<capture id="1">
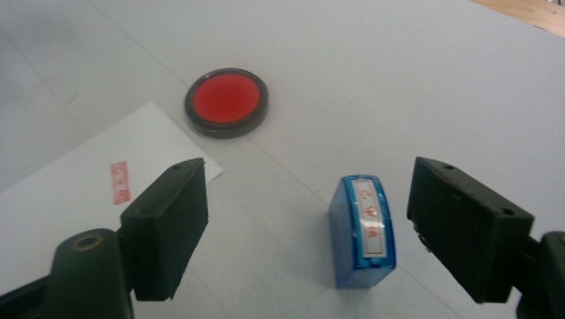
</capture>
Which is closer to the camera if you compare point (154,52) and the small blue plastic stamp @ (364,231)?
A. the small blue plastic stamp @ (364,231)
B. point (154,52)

A

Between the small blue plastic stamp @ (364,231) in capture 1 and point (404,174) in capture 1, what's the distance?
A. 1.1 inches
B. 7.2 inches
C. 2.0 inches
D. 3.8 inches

D

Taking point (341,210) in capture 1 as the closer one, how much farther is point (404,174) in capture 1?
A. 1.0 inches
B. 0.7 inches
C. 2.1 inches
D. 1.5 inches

C

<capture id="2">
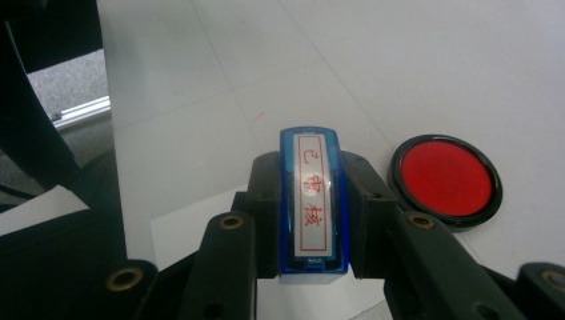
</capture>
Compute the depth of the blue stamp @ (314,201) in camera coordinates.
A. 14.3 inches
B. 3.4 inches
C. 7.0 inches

B

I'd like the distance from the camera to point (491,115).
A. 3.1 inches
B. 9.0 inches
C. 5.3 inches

B

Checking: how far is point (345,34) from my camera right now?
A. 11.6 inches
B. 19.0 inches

A

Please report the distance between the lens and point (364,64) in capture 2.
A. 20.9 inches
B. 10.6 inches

B

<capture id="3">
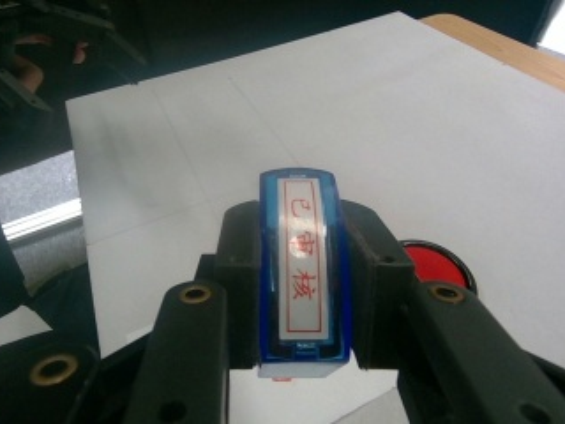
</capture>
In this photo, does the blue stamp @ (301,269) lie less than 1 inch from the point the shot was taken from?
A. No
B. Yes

A

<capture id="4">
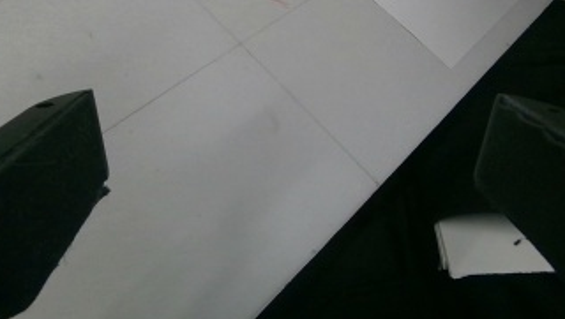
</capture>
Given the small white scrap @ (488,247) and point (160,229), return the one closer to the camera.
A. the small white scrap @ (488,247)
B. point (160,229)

B

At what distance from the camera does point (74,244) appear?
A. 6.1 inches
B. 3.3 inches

A

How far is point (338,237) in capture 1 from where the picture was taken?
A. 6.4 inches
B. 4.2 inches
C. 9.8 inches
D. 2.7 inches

A

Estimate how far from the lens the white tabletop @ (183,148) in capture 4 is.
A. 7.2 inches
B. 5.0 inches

A

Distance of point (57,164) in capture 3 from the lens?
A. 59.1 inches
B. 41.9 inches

A

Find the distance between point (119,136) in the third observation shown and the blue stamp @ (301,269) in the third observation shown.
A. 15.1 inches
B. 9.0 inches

A

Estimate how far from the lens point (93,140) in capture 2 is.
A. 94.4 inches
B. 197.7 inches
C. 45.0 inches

C

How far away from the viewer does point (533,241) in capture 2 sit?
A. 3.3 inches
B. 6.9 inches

B

